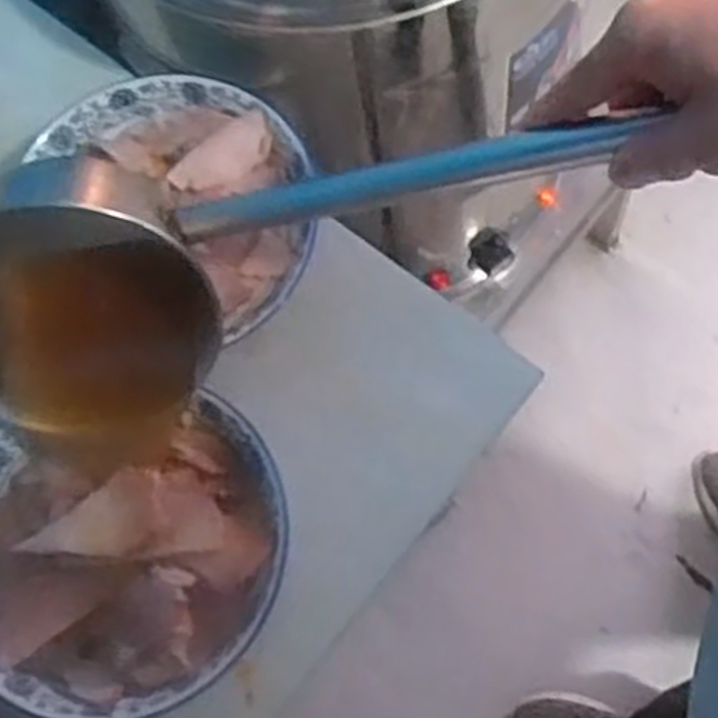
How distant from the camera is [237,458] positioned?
2.264 feet

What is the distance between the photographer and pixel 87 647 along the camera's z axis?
26.15 inches

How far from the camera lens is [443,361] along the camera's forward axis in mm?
750

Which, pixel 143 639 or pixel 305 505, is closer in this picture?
pixel 143 639

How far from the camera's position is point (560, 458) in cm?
151.0

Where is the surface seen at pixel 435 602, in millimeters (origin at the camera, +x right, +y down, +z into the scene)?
(107, 338, 1496)

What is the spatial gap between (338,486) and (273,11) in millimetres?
320

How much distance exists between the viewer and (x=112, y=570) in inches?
26.05

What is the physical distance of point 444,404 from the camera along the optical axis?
747mm

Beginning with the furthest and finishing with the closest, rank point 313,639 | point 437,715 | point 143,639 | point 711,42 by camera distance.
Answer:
point 437,715, point 313,639, point 143,639, point 711,42

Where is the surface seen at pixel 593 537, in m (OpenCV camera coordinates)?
(0.331, 0.252, 1.506)

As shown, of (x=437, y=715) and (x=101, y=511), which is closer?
(x=101, y=511)

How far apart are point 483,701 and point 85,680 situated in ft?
2.996

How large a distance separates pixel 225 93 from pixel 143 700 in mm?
399

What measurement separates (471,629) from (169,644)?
901 millimetres

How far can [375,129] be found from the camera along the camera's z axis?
35.64 inches

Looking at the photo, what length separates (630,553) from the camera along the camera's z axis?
150.1 cm

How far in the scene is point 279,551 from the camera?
655 mm

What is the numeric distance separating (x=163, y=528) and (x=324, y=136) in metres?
0.390

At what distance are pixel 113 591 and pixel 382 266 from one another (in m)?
0.285

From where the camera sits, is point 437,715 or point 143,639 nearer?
point 143,639

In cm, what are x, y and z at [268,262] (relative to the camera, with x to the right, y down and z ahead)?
(-6.0, -6.5, 72.2)

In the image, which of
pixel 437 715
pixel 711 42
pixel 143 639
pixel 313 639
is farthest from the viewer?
pixel 437 715
